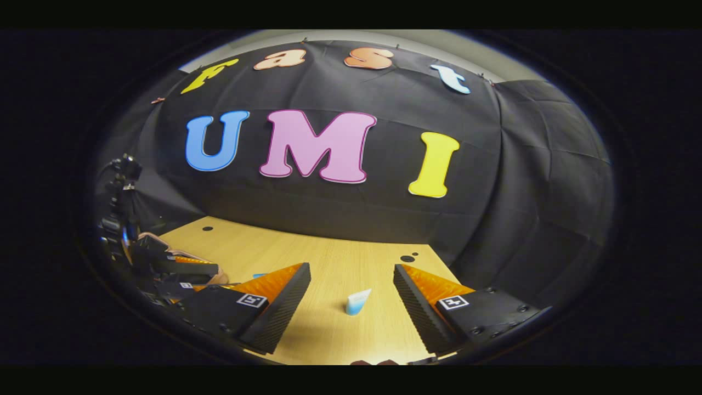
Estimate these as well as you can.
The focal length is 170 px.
Seen from the camera, point (295, 157) lies at a depth of 510 mm.
In this photo, of point (279, 216) and point (222, 272), the more distant one is point (279, 216).
For point (269, 303) versus point (352, 220), the deeper object is point (352, 220).
The distance from the camera to point (276, 190) is 562 mm.
The camera depth at point (303, 202) is 588 mm.
